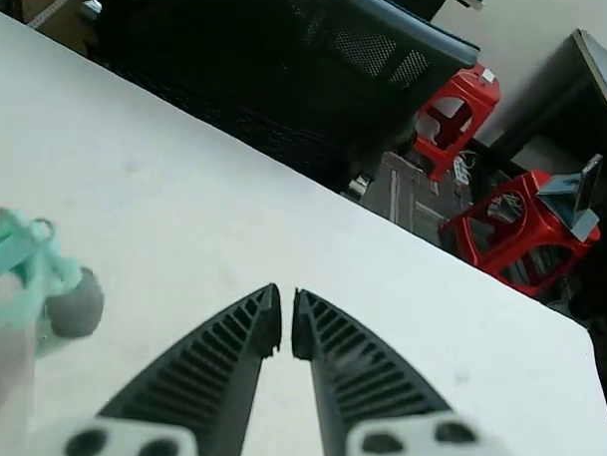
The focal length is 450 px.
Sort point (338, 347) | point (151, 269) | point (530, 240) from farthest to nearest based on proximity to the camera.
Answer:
1. point (530, 240)
2. point (151, 269)
3. point (338, 347)

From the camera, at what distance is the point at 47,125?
1.305 ft

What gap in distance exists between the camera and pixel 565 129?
2.02 m

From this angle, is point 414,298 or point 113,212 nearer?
point 113,212

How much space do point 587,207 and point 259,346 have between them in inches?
68.63

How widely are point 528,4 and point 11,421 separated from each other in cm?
217.3

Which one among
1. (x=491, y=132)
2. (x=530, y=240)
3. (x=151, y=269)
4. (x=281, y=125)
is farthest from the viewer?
(x=491, y=132)

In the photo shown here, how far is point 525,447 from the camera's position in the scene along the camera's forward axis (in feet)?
1.41

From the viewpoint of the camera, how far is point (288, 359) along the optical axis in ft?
1.22

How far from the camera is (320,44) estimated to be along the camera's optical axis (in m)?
0.51

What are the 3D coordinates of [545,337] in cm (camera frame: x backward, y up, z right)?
(-53.7, -13.1, 29.0)

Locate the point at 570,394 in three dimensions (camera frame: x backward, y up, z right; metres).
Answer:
(-0.501, -0.186, 0.299)

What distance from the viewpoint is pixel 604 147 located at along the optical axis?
6.437ft

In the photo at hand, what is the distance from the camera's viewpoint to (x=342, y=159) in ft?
2.25

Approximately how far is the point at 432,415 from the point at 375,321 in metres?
0.36

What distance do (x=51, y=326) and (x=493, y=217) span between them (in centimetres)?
176.2

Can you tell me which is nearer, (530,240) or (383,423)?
(383,423)

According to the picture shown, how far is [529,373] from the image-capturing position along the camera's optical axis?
489 mm

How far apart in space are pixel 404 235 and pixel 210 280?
0.822ft

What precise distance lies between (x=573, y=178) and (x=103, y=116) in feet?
5.20

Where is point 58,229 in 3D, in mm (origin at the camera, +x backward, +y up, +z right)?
(-347, -2, -187)

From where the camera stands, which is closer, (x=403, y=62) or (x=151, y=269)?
(x=151, y=269)

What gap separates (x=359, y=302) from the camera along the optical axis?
44.0cm
